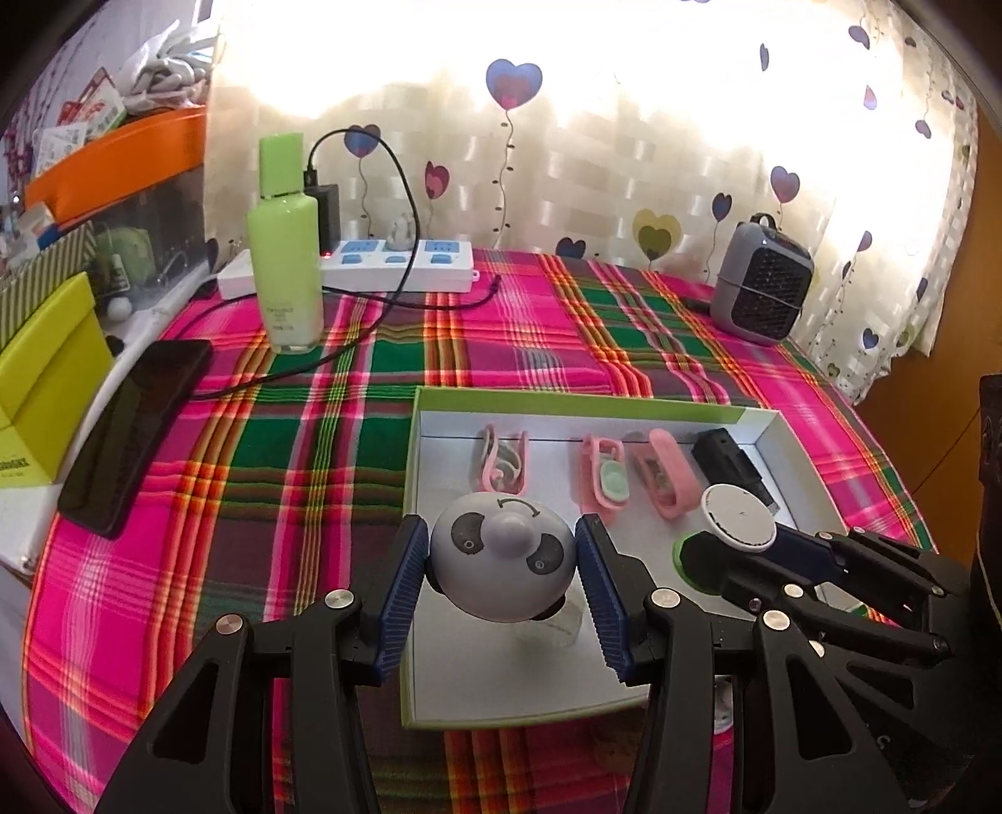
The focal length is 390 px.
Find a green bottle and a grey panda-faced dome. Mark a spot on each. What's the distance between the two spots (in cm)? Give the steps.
Green bottle: at (287, 251), depth: about 19.5 cm
Grey panda-faced dome: at (503, 564), depth: about 10.4 cm
Difference across the image: about 19.8 cm
Depth difference = 19.5 - 10.4 = 9.1 cm
Total distance = sqrt(difference across the image^2 + depth difference^2) = sqrt(19.8^2 + 9.1^2) = 21.8 cm
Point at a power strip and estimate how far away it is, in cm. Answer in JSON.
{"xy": [401, 267], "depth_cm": 30.7}
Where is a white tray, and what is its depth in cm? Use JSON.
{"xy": [583, 404], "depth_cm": 19.8}
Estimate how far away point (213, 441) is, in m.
0.180
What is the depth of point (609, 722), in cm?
11.6
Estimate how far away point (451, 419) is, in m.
0.197
